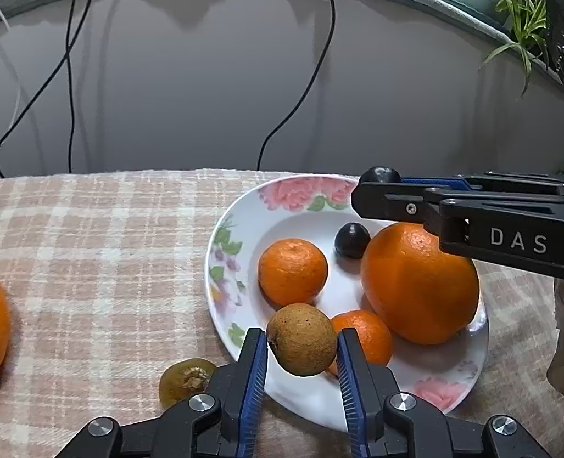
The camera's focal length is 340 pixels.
[INFO] the surface at (x=194, y=22) observed depth: 0.305m.
[INFO] distance camera to the surface at (x=52, y=360): 0.142m.
[INFO] the surface at (x=392, y=290) camera depth: 0.169m.
[INFO] estimated depth of the surface at (x=426, y=339): 0.167m.
[INFO] camera depth of the surface at (x=299, y=324): 0.112m.
[INFO] depth of the surface at (x=297, y=89): 0.396m.
